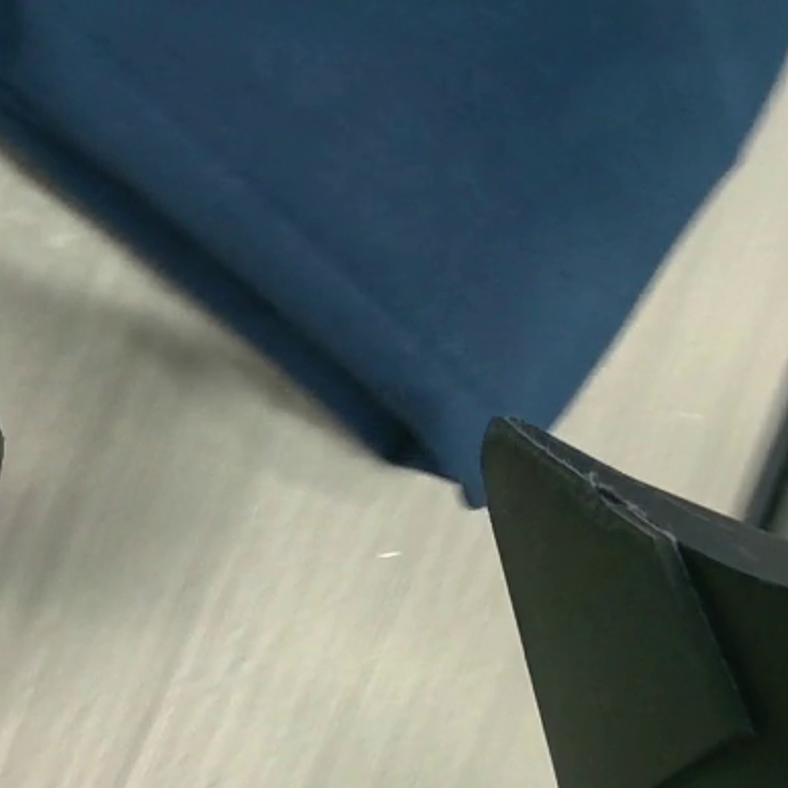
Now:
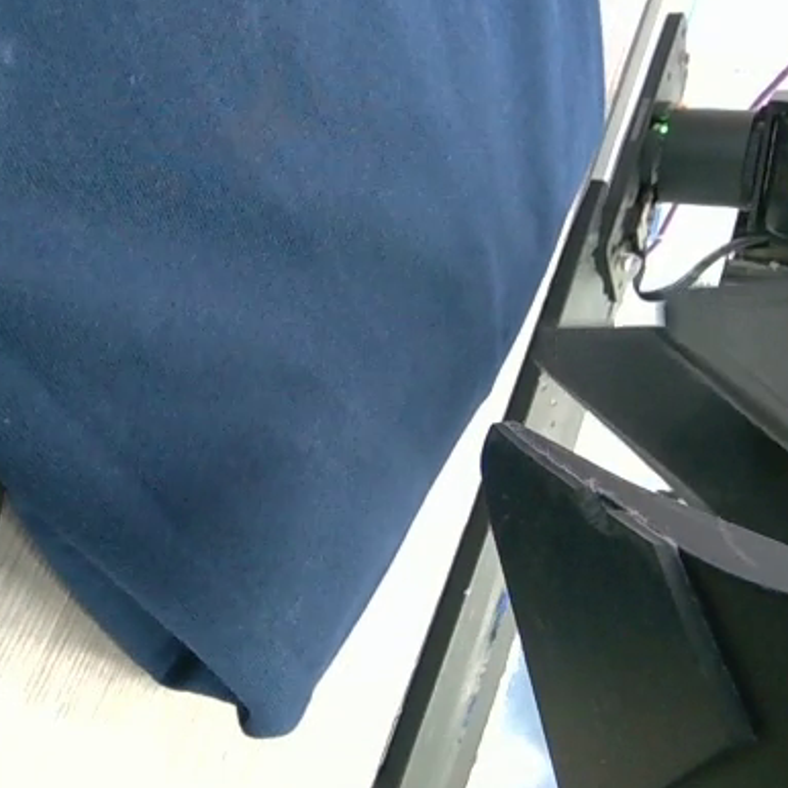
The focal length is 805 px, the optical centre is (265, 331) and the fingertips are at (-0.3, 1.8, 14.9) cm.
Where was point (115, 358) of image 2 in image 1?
[230, 87]
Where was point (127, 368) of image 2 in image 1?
[244, 97]
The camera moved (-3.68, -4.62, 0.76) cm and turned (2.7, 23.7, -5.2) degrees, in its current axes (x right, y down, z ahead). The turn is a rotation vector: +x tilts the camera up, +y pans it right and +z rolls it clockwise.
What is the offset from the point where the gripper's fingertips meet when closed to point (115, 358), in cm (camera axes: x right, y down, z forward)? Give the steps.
Match in image 1: (230, 87)
Lens distortion: small
With the camera's turn undone = (230, 87) rotated by (-2.7, -23.7, 5.2) degrees = (-103, 86)
Parallax in y = 86 - 358 = -272 px
Pixels from centre = 86 - 331 = -245 px
Depth = (focal length · move down - pixels from centre · move ahead) / parallax = (805 · (-4.62) - (-245) · 0.76) / (-272) = (-3719.1 - (-186.2)) / (-272) = -3532.9 / (-272) = 13.0 cm
Right of the camera = (x - centre x) · depth / focal length = (115 - 265) · 13.0 / 805 = -2.4 cm
Down from the camera = (y - centre y) · depth / focal length = (358 - 331) · 13.0 / 805 = 0.4 cm
From the fingertips = (right, down, depth) - fingertips = (-2.4, 0.4, 13.0) - (-0.3, 1.8, 14.9) = (-2.1, -1.4, -1.9) cm
Is that point where the fingertips would close? no
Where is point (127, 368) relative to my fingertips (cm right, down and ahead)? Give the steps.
Match in image 1: (244, 97)
Lens distortion: small
With the camera's turn undone = (244, 97) rotated by (-2.7, -23.7, 5.2) degrees = (-88, 100)
Parallax in y = 100 - 368 = -268 px
Pixels from centre = 100 - 331 = -231 px
Depth = (focal length · move down - pixels from centre · move ahead) / parallax = (805 · (-4.62) - (-231) · 0.76) / (-268) = (-3719.1 - (-175.56)) / (-268) = -3543.54 / (-268) = 13.2 cm
Right of the camera = (x - centre x) · depth / focal length = (127 - 265) · 13.2 / 805 = -2.3 cm
Down from the camera = (y - centre y) · depth / focal length = (368 - 331) · 13.2 / 805 = 0.6 cm
From the fingertips = (right, down, depth) - fingertips = (-2.3, 0.6, 13.2) - (-0.3, 1.8, 14.9) = (-2.0, -1.2, -1.7) cm
Is that point where the fingertips would close? no
